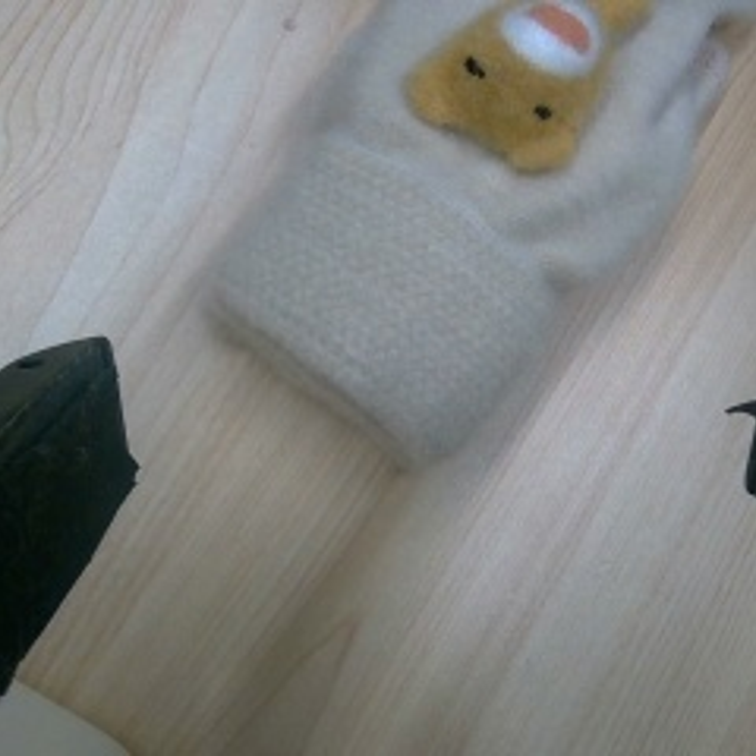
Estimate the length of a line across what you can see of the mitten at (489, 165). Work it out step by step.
True size ≈ 8.4 cm
Endpoints: (341, 66), (624, 255)
Size in pixels = √((624 − 341)² + (255 − 66)²) = 340 px
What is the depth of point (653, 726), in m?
0.182
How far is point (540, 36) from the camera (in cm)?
14.4
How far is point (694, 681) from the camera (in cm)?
18.5
